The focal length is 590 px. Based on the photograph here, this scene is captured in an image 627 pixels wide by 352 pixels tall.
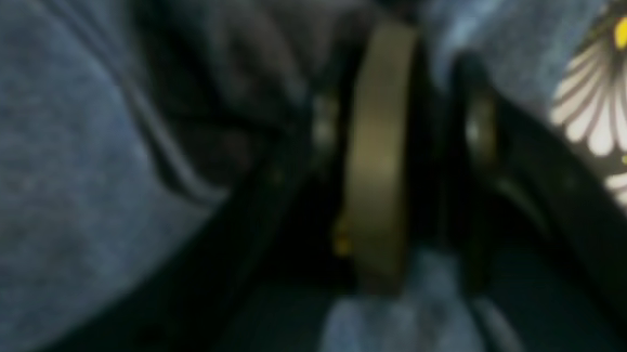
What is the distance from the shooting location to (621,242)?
6.5cm

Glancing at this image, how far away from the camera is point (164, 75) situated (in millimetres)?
110

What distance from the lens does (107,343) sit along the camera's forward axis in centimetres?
6.3

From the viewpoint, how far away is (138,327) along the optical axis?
65mm

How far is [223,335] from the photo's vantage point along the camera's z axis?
0.206 feet

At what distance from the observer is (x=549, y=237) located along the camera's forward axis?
68 millimetres
